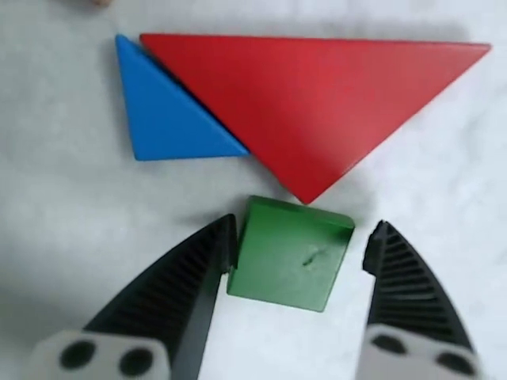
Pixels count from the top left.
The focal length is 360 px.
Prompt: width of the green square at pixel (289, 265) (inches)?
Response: About 1.4 inches.

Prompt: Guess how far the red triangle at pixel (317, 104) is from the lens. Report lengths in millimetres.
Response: About 104 millimetres.

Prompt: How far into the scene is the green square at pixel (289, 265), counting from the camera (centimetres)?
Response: About 12.0 centimetres.

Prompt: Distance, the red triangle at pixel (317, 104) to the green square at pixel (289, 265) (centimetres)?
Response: About 5.3 centimetres.

